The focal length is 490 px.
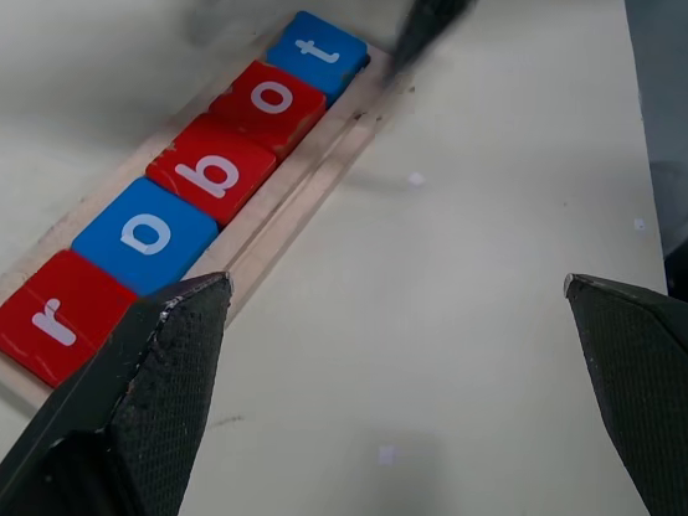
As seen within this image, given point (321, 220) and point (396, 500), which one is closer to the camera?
point (396, 500)

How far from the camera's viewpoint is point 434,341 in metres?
0.151

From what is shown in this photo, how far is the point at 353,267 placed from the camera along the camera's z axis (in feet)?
0.524

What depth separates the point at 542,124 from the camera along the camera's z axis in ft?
0.633

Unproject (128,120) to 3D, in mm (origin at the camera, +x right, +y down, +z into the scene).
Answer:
(-76, -48, 173)

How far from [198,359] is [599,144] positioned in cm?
17.8

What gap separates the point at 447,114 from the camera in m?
0.190

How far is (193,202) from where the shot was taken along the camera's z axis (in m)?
0.154

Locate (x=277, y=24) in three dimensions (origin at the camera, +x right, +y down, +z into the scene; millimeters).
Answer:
(-27, -94, 196)

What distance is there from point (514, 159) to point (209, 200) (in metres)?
0.112

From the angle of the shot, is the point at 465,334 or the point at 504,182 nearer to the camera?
the point at 465,334

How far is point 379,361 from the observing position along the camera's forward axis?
147 millimetres

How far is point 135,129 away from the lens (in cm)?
17.2

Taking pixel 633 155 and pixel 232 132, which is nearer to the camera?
pixel 232 132

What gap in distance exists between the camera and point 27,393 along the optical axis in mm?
130

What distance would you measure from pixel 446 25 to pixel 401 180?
5.3 cm

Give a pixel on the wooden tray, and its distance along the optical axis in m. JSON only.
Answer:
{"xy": [283, 217], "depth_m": 0.163}

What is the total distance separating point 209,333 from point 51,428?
35 mm
